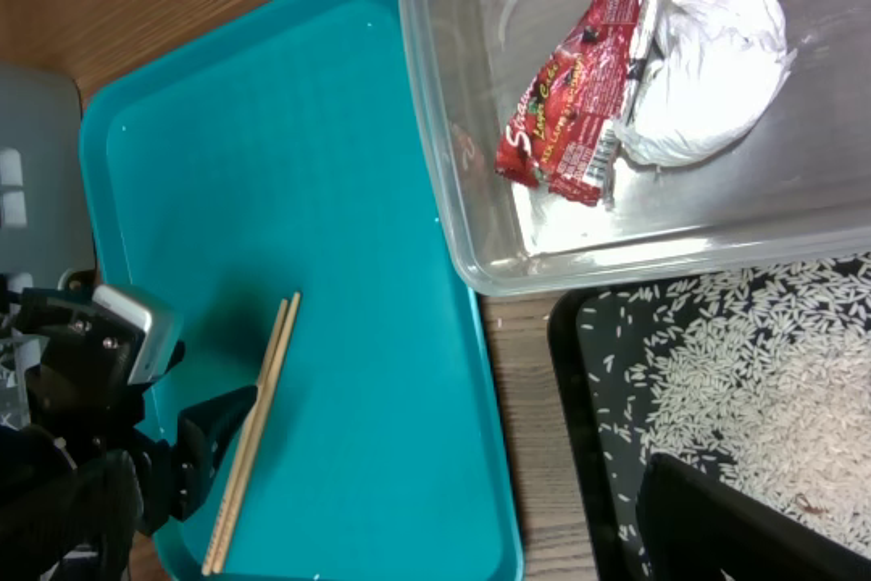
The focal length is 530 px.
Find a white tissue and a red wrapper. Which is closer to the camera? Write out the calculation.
White tissue: pixel (710, 87), depth ≈ 22.4 cm
Red wrapper: pixel (557, 147), depth ≈ 27.1 cm
Compare the depths: 22.4 < 27.1
Answer: white tissue
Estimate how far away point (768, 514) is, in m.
0.07
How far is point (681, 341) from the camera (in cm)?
27.2
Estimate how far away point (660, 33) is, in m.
0.24
